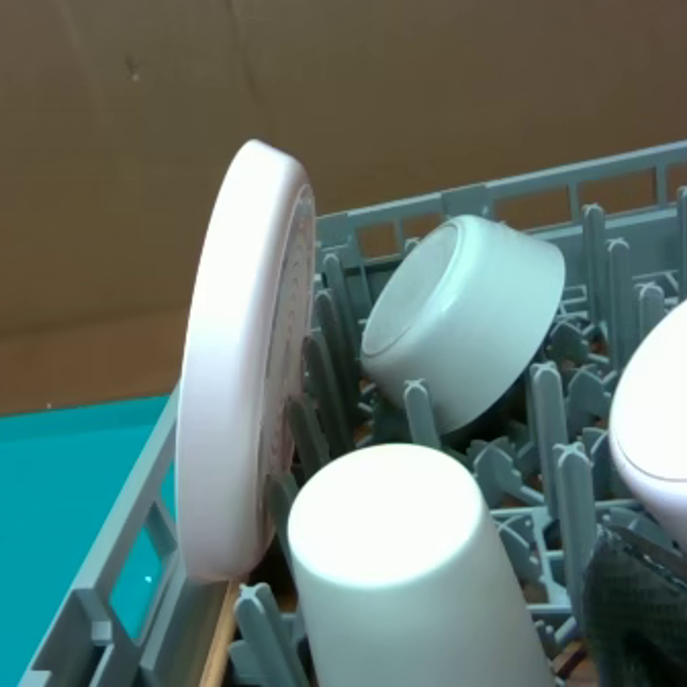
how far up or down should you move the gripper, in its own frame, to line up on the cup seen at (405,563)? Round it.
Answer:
The TCP, moving up or down in the tool frame to center on the cup seen at (405,563), needs to go 6cm down.
